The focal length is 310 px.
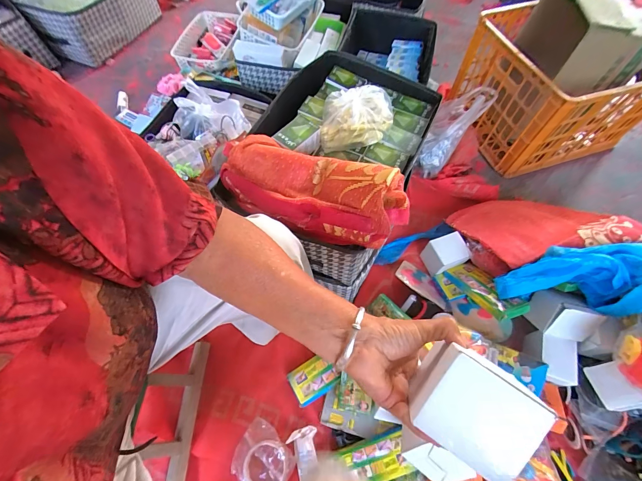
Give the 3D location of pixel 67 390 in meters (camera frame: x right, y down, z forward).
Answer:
(-0.149, 0.088, 0.181)

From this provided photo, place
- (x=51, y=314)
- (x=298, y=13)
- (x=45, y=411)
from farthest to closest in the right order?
(x=298, y=13), (x=45, y=411), (x=51, y=314)

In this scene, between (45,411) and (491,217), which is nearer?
(45,411)

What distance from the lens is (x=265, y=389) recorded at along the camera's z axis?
0.70 meters

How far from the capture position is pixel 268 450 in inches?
24.41

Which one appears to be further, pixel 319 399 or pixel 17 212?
pixel 319 399

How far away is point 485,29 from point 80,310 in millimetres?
1156

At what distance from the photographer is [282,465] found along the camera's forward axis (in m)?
0.60

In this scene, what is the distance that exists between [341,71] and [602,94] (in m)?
0.67

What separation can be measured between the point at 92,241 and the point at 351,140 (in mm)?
486

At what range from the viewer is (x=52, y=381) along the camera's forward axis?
0.17 m

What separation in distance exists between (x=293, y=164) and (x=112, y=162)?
326 mm

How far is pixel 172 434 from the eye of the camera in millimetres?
660

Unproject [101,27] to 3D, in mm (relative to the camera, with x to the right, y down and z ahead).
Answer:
(-808, -784, 1135)

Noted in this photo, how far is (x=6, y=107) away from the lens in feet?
0.44

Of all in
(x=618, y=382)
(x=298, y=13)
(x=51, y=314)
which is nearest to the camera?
(x=51, y=314)

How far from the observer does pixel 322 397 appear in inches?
26.30

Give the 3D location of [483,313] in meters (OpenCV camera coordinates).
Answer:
(0.392, 0.176, 0.742)

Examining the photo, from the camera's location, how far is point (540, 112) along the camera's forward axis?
0.79 m

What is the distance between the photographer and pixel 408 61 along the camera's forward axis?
107.9 cm

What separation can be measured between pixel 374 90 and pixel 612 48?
0.66 metres

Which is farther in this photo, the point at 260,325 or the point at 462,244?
the point at 462,244

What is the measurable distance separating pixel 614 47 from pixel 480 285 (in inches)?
27.01
